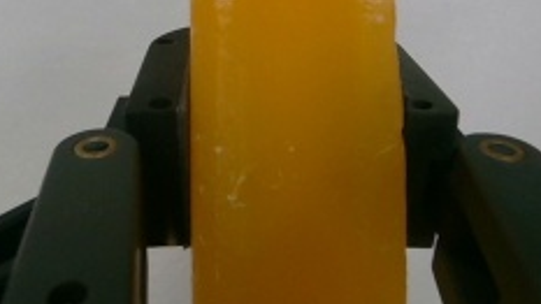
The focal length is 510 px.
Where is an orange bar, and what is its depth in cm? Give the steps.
Location: (291, 93)
Opposite edges: (191, 85), (400, 82)
Size in the image = sqrt((400 - 191)^2 + (85 - 82)^2) = 209 px
Physical size ≈ 3.3 cm
Depth = focal length * physical size / size in the image = 510 * 3.3 / 209 = 8.1 cm
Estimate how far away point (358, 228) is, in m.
0.076
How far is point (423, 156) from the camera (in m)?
0.082
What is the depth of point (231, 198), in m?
0.076
